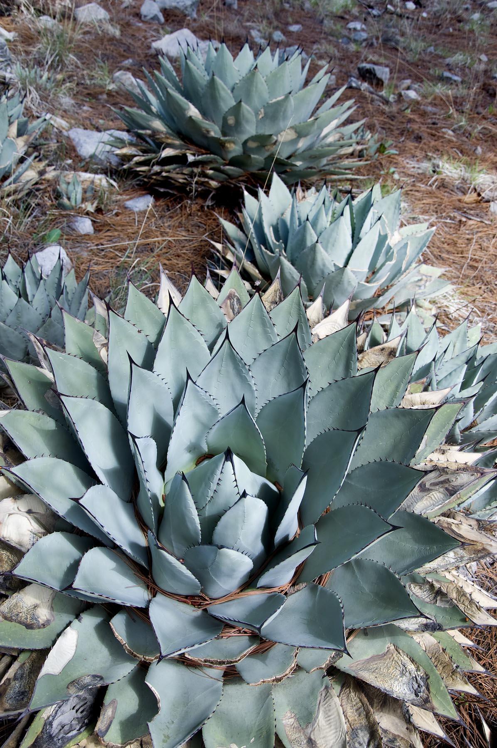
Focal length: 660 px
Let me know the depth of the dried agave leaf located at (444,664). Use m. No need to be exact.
0.9
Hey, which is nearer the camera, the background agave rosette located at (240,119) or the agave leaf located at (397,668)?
agave leaf
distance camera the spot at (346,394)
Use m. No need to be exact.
0.9
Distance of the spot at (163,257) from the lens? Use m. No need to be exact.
2.0
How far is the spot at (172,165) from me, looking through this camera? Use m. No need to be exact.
2.0
